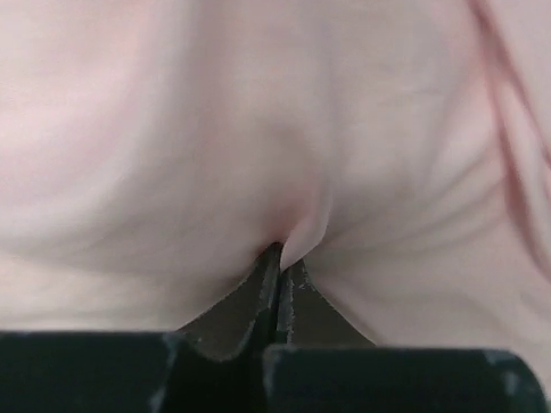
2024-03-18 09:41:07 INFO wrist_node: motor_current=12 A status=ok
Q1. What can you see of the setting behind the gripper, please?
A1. Only creased, pale pink cloth is visible behind the gripper, so the wider setting can't be seen.

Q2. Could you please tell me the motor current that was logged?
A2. The logged motor current was 12 A.

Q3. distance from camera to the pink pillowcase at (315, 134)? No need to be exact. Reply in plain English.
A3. In camera coordinates, the pink pillowcase at (315, 134) has a depth of 14 cm.

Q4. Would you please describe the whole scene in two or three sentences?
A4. Soft, pale pink fabric fills nearly the entire view, with gentle folds and creases running through it. At the bottom, the dark jaws of a gripper come together at a pinched fold of the cloth. The image is close up and somewhat blurry.

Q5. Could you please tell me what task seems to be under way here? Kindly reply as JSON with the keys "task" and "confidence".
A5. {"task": "gripping or handling a piece of soft fabric", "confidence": "medium"}

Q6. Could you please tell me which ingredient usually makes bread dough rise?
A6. Yeast

